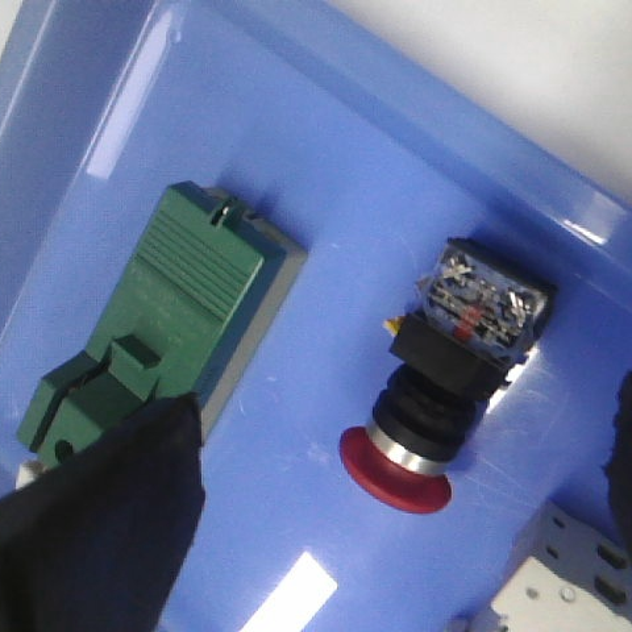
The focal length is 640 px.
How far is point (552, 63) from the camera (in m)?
0.198
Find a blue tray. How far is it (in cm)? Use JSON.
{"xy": [310, 105], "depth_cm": 22.0}
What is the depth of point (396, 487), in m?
0.186
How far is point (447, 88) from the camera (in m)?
0.178
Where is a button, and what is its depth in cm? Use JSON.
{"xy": [441, 383], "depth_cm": 18.3}
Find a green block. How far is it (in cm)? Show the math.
Position in the image: (165, 316)
Edge pixels: (102, 312), (230, 396)
Apparent size = sqrt((230 - 102)^2 + (396 - 312)^2) = 153 px
Actual size: about 5.3 cm
Distance from the camera = focal length * actual size / apparent size = 640 * 5.3 / 153 = 22.2 cm
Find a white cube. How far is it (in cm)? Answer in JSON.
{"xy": [560, 593], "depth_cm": 17.3}
